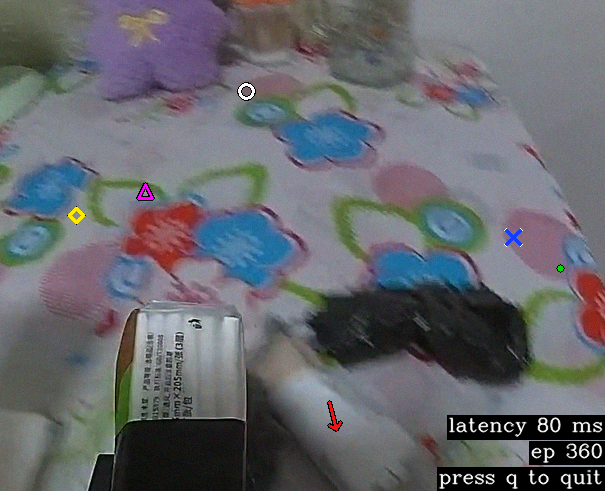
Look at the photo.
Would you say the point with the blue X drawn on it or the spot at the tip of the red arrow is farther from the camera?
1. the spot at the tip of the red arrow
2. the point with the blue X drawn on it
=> 2. the point with the blue X drawn on it
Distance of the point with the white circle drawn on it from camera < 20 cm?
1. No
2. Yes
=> 1. No
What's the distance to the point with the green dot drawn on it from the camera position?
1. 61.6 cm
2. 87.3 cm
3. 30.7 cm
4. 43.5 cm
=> 3. 30.7 cm
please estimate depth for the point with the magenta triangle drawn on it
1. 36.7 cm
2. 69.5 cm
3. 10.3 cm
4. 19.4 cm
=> 1. 36.7 cm
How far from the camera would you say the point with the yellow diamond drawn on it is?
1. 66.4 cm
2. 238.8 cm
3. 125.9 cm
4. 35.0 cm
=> 4. 35.0 cm
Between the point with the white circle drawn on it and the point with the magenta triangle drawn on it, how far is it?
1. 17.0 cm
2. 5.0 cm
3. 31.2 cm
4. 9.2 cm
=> 1. 17.0 cm
